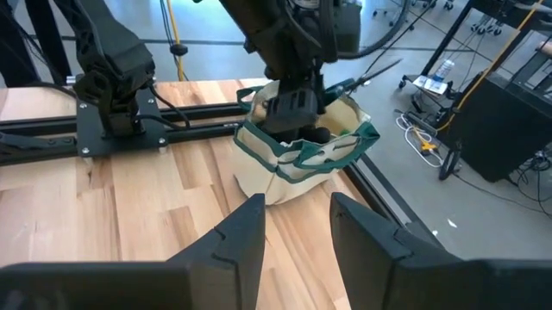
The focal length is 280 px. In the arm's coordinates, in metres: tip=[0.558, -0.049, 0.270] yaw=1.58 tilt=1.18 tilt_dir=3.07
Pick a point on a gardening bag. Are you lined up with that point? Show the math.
Gardening bag: at (297, 159)
Spot straight below the gripper: below the image
Offset right in the image ≈ 0.048 m
Offset up in the image ≈ 0.183 m
Image right, in the arm's axes = (cos(yaw), sin(yaw)) = (cos(1.58), sin(1.58)) = (-0.009, 1.000)
Image up, in the arm's axes = (-sin(yaw), cos(yaw)) = (-1.000, -0.009)
Move = offset right × image right + offset up × image up = 0.048 × (-0.009, 1.000) + 0.183 × (-1.000, -0.009) = (-0.183, 0.046) m
Goal = tip + move = (0.558, -0.049) + (-0.183, 0.046) = (0.375, -0.003) m
Distance to move = √((-0.183)² + 0.046²) = 0.189 m
Lined up (within 0.02 m)? 0.189 ≥ 0.02, so no
